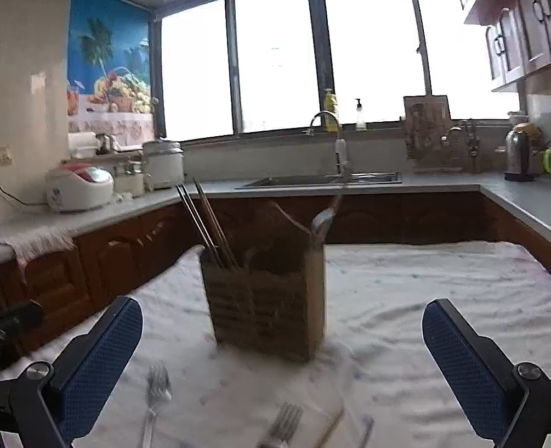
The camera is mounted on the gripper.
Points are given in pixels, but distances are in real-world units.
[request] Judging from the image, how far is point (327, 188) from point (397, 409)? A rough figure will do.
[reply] Approximately 1.2 m.
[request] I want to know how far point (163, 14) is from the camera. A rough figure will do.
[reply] Approximately 2.2 m.
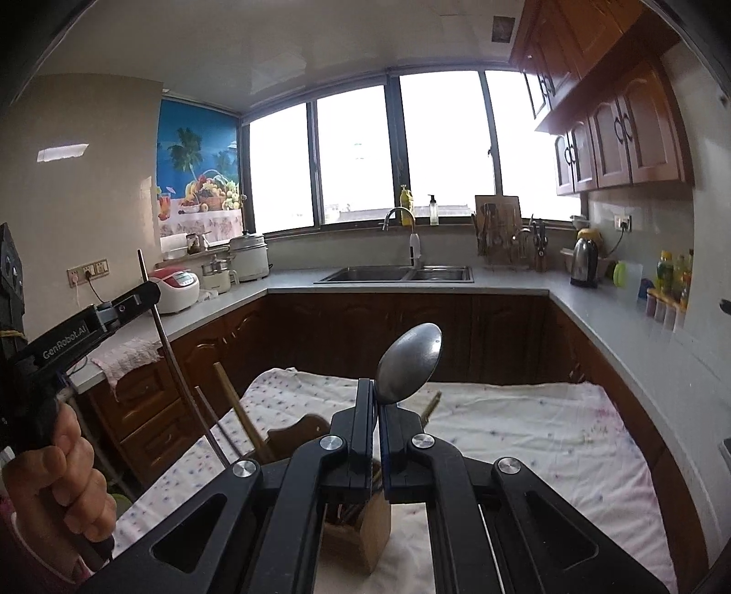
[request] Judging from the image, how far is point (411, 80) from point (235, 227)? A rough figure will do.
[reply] Approximately 1.8 m.
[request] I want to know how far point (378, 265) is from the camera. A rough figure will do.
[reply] Approximately 1.8 m.
